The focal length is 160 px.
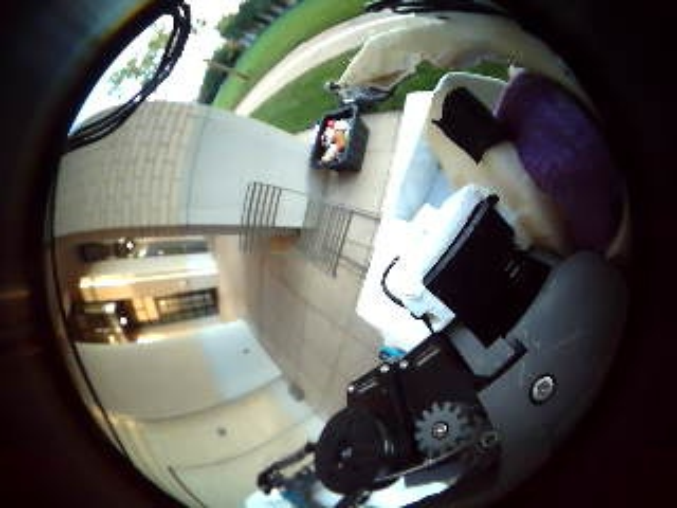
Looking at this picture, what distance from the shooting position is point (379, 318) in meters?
0.437

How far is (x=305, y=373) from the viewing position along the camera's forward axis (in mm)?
2027

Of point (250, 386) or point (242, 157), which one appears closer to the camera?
point (242, 157)

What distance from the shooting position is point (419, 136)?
0.715ft

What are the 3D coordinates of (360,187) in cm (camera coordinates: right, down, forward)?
(20.5, -53.3, 130.6)

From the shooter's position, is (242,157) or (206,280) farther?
(206,280)

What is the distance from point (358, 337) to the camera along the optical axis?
1.405 m

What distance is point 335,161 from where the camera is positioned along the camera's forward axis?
45.58 inches

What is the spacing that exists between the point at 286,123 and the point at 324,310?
262.8 cm

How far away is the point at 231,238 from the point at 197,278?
8.132 feet

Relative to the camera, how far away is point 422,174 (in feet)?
0.907

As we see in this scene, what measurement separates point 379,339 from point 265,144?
1834 millimetres

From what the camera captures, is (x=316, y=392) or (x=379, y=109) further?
(x=316, y=392)

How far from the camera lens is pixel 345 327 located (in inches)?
58.80

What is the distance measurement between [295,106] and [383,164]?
187.3 centimetres

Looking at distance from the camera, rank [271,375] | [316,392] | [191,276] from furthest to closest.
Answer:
1. [191,276]
2. [271,375]
3. [316,392]

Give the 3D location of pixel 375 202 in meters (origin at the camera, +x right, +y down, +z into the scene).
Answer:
(0.309, -0.380, 1.229)

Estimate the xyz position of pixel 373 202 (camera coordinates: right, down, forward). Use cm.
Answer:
(29.5, -38.4, 124.2)

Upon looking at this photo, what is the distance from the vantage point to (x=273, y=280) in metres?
2.337

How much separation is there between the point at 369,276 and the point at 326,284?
48.11 inches

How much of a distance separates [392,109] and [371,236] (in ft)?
3.733

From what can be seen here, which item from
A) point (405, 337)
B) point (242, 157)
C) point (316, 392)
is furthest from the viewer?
point (316, 392)

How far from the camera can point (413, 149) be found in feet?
0.737
